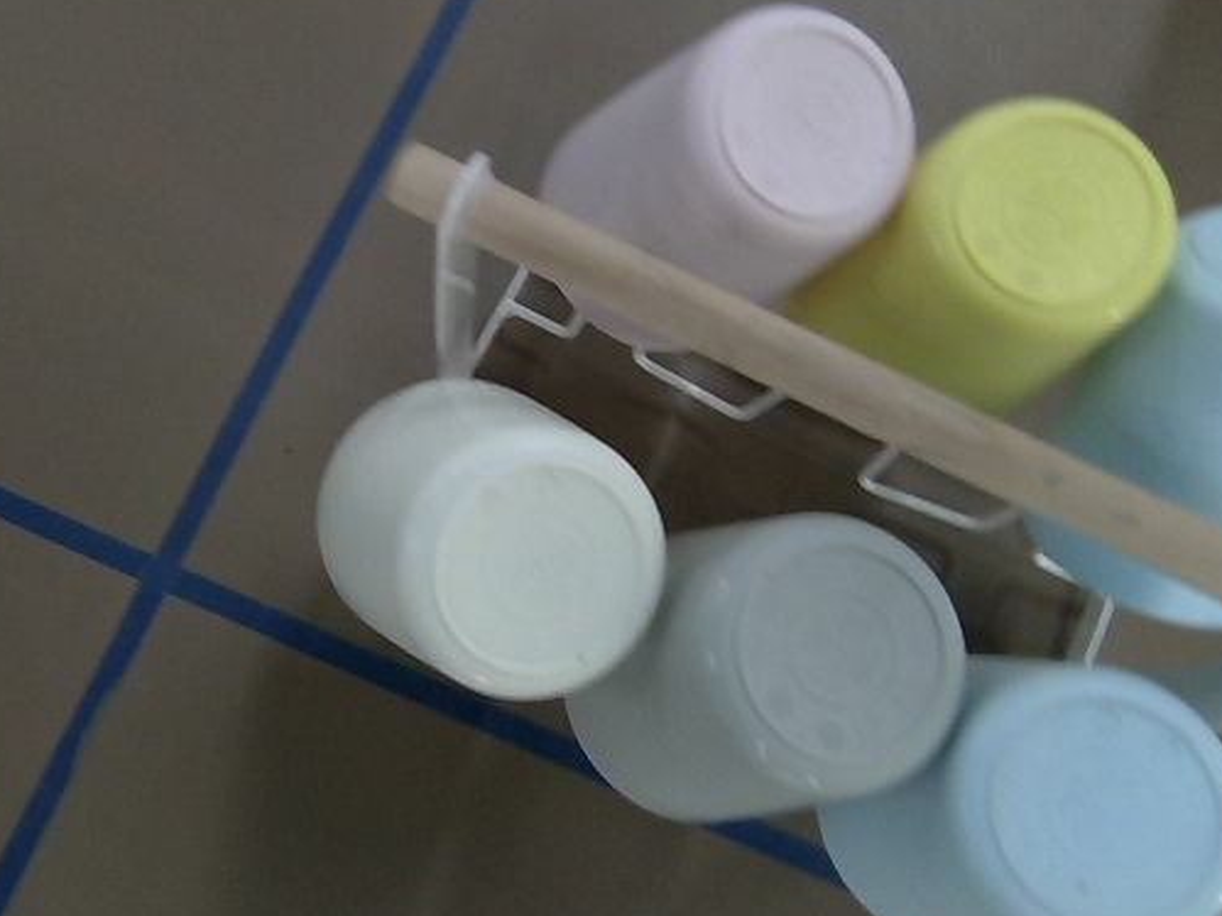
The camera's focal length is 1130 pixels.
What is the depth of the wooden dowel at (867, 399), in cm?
22.3
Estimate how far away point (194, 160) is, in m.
0.419
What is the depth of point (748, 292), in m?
0.273
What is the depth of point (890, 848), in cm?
25.5
